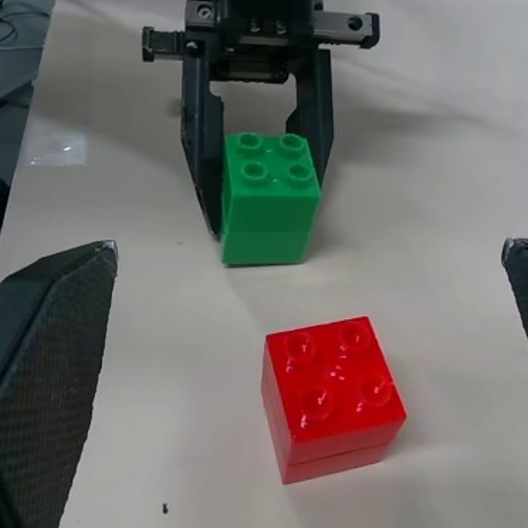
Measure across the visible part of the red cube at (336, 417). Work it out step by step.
Physical size ~ 4.2 cm
Edges: (315, 326), (349, 469)
Apparent size = sqrt((349 - 315)**2 + (469 - 326)**2) = 147 px
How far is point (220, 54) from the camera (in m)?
0.216
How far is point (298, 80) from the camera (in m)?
0.230
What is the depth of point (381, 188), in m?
0.234
